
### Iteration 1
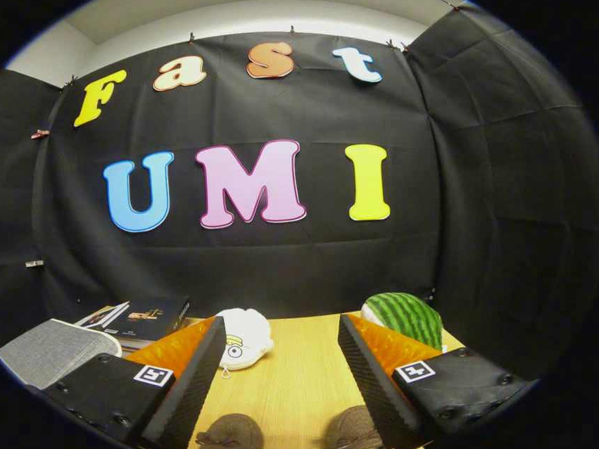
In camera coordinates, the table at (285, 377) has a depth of thirty-six centimetres.
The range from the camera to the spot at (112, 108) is sixty-two centimetres.
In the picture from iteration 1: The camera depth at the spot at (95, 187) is sixty-four centimetres.

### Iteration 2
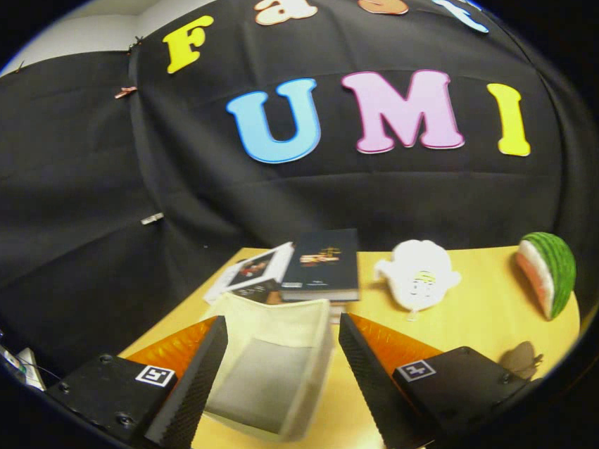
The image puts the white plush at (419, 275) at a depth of forty-two centimetres.
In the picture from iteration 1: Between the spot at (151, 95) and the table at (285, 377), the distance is one hundred fifteen centimetres.
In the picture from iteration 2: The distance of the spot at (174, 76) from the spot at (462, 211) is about one hundred twenty-seven centimetres.
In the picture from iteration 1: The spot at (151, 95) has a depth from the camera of sixty-five centimetres.
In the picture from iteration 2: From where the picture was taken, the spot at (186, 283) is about ninety-seven centimetres away.
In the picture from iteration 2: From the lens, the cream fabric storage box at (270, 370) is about thirty-four centimetres away.
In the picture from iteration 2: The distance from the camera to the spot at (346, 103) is sixty-one centimetres.
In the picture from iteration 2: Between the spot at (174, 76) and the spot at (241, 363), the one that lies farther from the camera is the spot at (174, 76).
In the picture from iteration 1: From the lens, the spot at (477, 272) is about sixty-six centimetres away.
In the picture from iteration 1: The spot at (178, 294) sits seventy-two centimetres from the camera.
